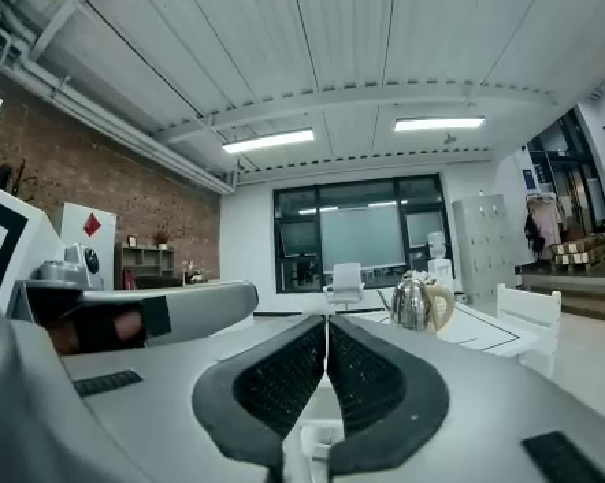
Tell me the distance from the viewpoint to the spot at pixel column 338, row 166.
3.74 metres
Tell me the distance from the viewpoint to the spot at pixel column 285, row 244.
4.31 metres
Tell me the distance from the viewpoint to the spot at pixel column 364, row 274.
3.88 metres
Tell me the distance from the viewpoint to the spot at pixel column 236, row 238.
4.23 metres
Tell me the distance from the viewpoint to the spot at pixel column 200, row 160.
3.45 metres
Tell me the distance from the viewpoint to the spot at pixel column 381, row 223.
3.86 metres
please estimate depth for the spot at pixel column 446, row 162
3.26 metres
